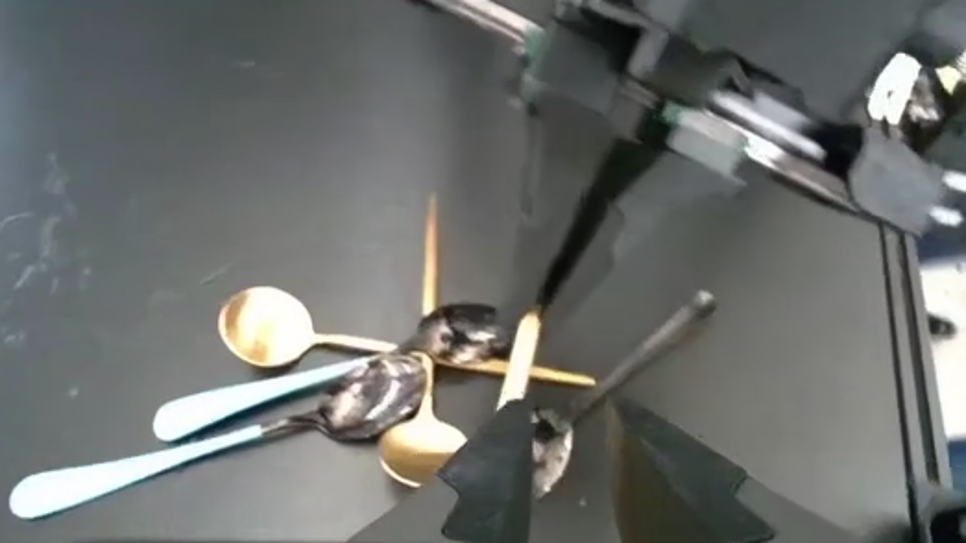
> distance from fingertips to the light blue handle seen at x=52, y=490 in cm? Round it.
24 cm
